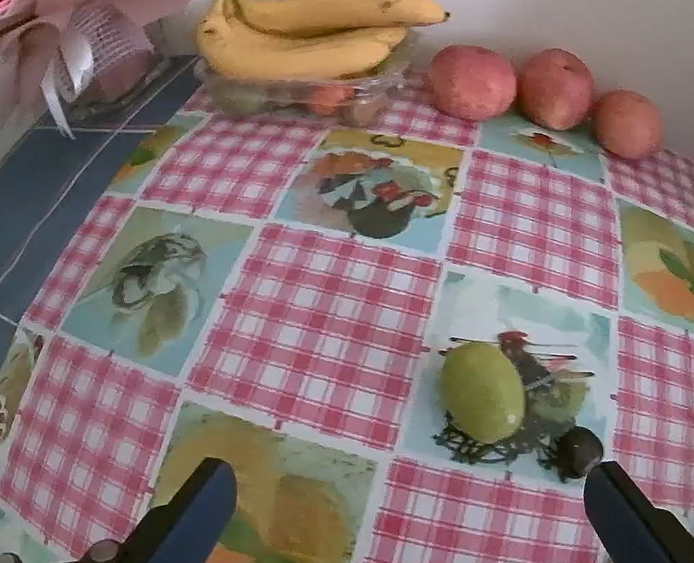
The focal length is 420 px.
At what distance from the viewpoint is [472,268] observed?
0.254m

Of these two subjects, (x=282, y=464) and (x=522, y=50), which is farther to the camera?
(x=522, y=50)

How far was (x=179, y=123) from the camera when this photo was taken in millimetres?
366

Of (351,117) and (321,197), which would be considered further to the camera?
(351,117)

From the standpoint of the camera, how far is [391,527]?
0.573 ft

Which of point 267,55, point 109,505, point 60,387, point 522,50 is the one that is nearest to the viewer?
point 109,505

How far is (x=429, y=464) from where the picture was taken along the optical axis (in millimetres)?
191

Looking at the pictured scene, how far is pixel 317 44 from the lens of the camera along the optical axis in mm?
302

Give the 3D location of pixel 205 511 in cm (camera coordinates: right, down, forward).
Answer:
(-3.5, 5.1, 8.3)

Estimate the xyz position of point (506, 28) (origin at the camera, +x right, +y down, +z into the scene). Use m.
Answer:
(0.141, -0.252, 0.333)

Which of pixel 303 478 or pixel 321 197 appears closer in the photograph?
pixel 303 478

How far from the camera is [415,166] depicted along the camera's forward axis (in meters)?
0.306

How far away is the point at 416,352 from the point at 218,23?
0.314m

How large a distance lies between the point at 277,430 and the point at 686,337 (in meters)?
0.273

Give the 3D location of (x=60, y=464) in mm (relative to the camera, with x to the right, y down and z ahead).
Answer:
(-180, 101, 195)

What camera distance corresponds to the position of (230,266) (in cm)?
26.5

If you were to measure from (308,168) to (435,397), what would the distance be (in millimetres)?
192

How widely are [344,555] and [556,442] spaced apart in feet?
0.411

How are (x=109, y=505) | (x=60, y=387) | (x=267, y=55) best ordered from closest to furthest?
(x=109, y=505) < (x=60, y=387) < (x=267, y=55)

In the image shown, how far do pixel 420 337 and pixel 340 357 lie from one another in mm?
46

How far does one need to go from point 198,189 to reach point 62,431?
0.643 ft

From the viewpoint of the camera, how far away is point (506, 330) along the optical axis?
23.1cm

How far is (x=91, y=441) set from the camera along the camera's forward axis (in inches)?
8.01
